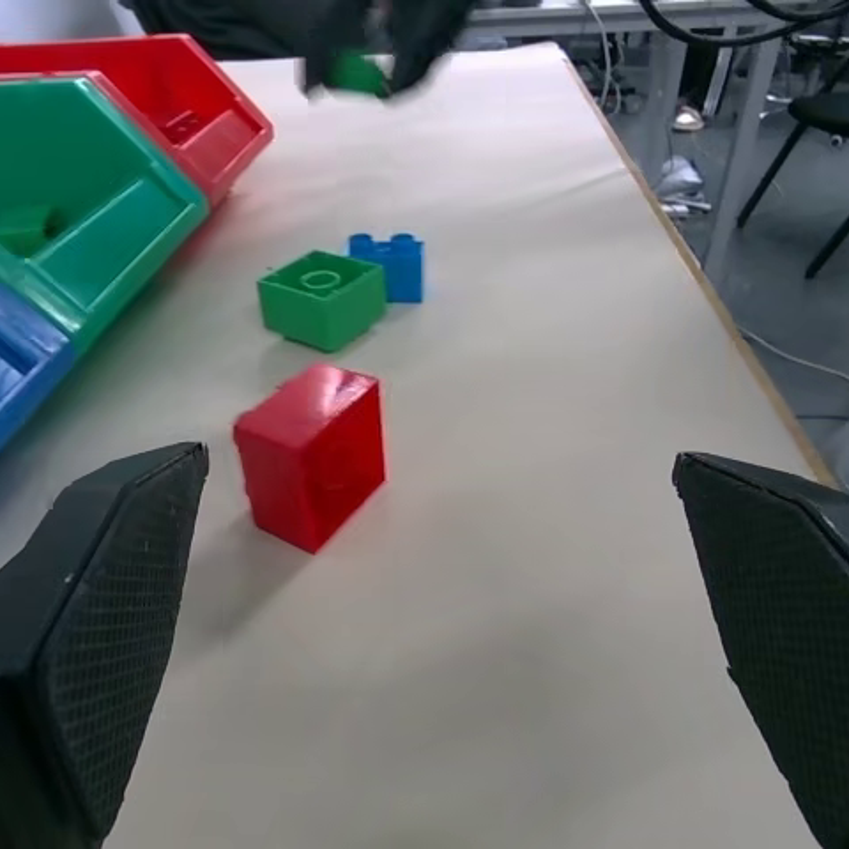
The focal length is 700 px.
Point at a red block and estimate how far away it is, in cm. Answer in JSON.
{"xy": [312, 451], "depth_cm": 15.5}
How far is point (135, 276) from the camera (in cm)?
23.7
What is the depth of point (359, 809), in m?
0.115
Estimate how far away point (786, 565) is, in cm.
7.6
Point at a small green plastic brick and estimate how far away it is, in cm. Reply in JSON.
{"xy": [319, 301], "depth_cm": 23.7}
